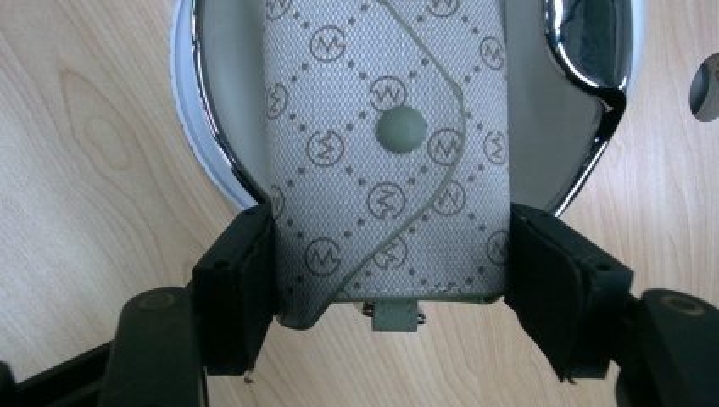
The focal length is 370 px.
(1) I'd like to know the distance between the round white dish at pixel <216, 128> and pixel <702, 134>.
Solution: Around 356 millimetres
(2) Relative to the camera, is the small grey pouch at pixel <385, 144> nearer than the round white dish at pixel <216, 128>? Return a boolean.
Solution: True
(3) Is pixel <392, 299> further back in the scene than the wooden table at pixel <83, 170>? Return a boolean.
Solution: False
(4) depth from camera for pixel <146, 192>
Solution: Around 172 millimetres
